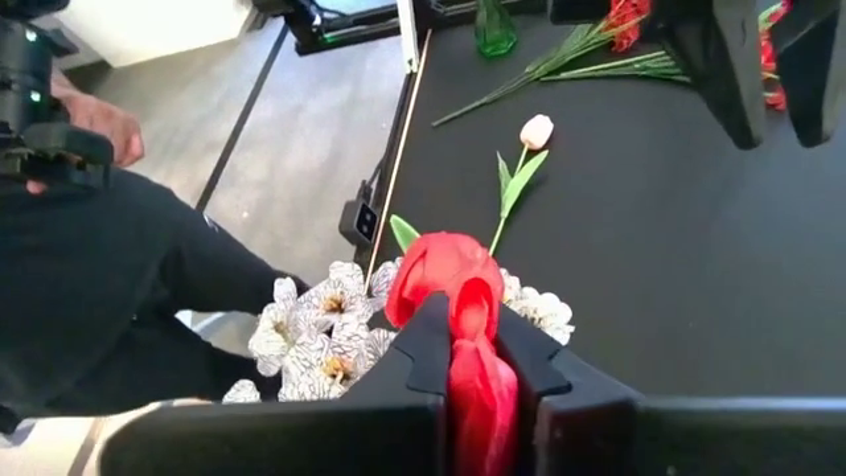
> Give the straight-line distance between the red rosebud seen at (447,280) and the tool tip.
1.2cm.
